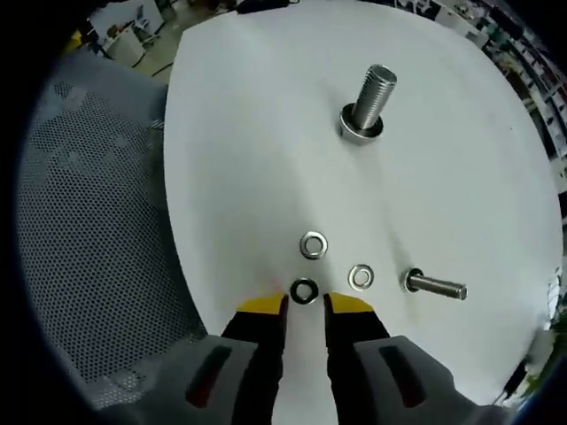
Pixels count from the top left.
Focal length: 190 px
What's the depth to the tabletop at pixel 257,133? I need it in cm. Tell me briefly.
Looks like 14.5 cm.
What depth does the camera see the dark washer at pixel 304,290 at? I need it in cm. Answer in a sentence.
That's 12.3 cm.
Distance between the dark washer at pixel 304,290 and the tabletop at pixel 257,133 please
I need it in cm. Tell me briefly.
Best guess: 12.9 cm.
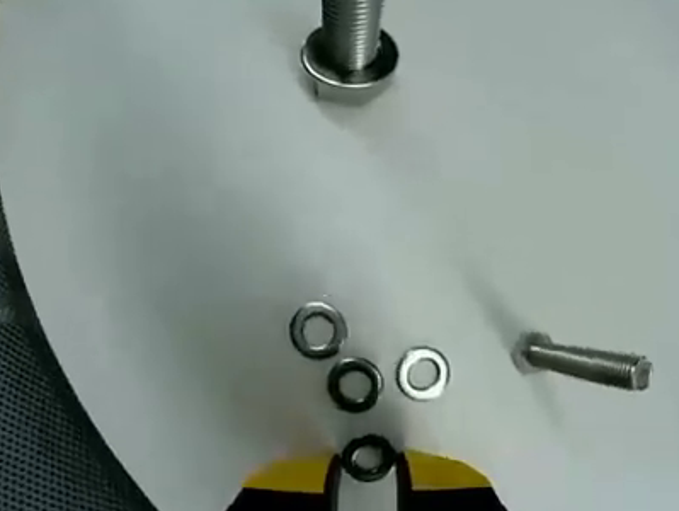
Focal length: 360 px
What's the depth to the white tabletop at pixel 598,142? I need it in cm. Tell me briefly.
Looks like 13.4 cm.
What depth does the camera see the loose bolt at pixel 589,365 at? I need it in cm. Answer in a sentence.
That's 7.9 cm.
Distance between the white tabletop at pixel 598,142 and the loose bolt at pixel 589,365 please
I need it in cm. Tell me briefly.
Best guess: 11.6 cm.
